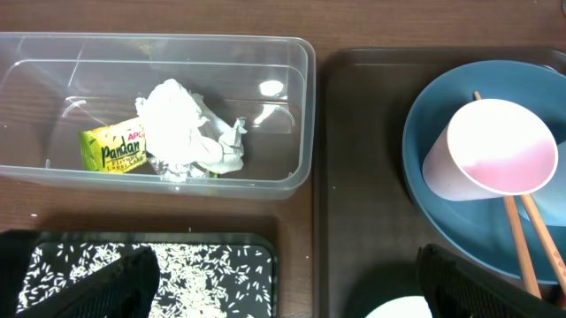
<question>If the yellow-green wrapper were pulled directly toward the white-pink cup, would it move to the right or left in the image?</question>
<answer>right</answer>
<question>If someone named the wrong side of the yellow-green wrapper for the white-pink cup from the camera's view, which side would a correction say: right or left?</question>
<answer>right</answer>
